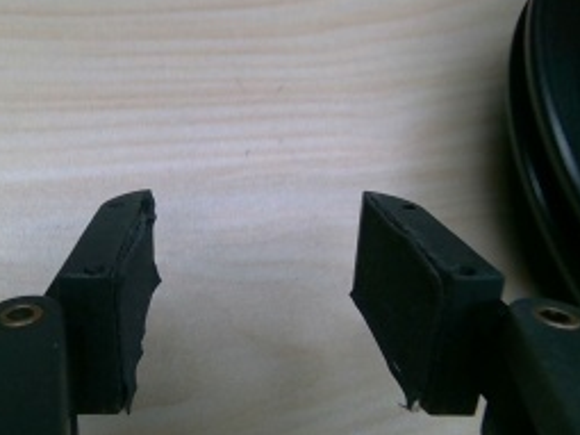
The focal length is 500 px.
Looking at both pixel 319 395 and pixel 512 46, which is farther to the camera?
pixel 512 46

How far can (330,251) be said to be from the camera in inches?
5.48

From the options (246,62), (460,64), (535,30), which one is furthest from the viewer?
(460,64)

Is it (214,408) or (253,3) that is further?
(253,3)

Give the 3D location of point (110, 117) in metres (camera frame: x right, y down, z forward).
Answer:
(-0.053, -0.030, 0.140)

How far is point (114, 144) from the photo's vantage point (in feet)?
0.449

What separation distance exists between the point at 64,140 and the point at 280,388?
0.089 m

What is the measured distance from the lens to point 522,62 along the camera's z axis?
5.57 inches

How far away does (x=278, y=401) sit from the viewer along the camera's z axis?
0.119 meters

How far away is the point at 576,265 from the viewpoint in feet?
0.399

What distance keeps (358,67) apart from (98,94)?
87 mm

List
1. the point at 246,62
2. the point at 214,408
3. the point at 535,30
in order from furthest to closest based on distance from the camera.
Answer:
the point at 246,62
the point at 535,30
the point at 214,408

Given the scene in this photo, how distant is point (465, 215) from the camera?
0.511 feet

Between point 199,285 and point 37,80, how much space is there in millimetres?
80

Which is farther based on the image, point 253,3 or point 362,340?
point 253,3

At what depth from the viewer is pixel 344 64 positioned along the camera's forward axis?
0.171 m

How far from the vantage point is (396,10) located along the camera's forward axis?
0.623ft

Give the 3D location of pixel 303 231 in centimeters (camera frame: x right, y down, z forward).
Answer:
(0.3, 0.4, 14.0)

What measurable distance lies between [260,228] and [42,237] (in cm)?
5.8

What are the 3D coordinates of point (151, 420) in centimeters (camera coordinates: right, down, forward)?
(-3.2, 4.6, 11.0)

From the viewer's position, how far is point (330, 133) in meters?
0.157

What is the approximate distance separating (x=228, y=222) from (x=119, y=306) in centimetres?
6.7

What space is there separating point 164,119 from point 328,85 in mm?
56
